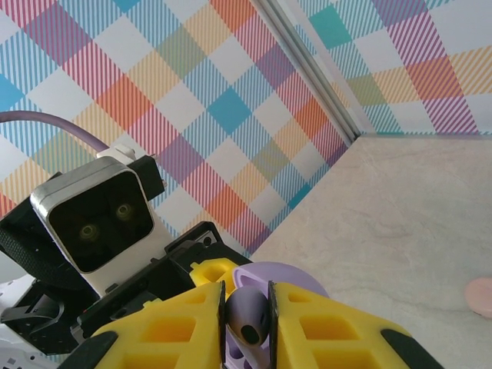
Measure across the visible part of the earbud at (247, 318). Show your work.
True size ≈ 1.6 cm
Edge pixels: (247, 286), (247, 344)
Size in pixels = 344 - 286 = 58 px
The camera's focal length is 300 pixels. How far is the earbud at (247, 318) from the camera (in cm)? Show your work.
Distance from the camera = focal length · true size / size in pixels = 300 · 1.6 / 58 = 8.3 cm
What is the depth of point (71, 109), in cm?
62.8
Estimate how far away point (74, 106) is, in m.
0.629
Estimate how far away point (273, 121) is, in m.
0.808
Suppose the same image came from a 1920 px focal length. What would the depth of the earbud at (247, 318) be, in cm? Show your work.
Distance from the camera = focal length · true size / size in pixels = 1920 · 1.6 / 58 = 53.0 cm
